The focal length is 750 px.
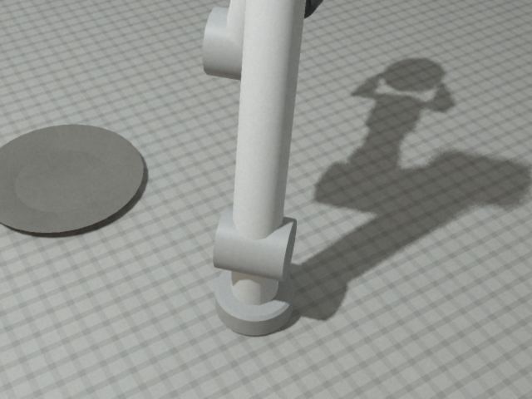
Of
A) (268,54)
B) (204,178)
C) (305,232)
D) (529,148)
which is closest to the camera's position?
(268,54)

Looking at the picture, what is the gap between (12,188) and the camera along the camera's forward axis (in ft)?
3.438

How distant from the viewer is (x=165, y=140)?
114.2 cm

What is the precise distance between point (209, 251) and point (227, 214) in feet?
0.551

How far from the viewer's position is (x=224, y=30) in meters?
0.760

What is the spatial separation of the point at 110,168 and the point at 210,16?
0.385 m

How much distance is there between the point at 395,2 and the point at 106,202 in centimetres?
75.5

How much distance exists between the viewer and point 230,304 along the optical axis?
2.860 feet

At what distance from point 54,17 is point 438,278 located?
2.864ft

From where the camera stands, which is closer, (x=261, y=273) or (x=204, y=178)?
(x=261, y=273)

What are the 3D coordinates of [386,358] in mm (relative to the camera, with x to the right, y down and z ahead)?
(139, 183, 865)

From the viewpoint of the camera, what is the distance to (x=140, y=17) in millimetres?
1402

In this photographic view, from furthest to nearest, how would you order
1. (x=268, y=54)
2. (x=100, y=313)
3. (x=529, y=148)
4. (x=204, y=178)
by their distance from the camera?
(x=529, y=148)
(x=204, y=178)
(x=100, y=313)
(x=268, y=54)

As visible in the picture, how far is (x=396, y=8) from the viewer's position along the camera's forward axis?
1453 mm

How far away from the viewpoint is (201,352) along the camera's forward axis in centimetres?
86.5

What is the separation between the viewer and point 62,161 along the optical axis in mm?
1094

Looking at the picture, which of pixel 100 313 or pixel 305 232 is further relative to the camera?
pixel 305 232

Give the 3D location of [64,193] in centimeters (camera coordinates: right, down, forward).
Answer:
(-28.1, -0.9, 104.5)

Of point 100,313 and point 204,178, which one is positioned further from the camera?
point 204,178

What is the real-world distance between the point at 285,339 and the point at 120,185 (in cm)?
33.7

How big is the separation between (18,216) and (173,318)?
26.9 cm

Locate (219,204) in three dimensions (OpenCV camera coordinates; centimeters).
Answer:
(-6.4, 0.6, 104.4)

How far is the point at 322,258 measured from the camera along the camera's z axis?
975 millimetres
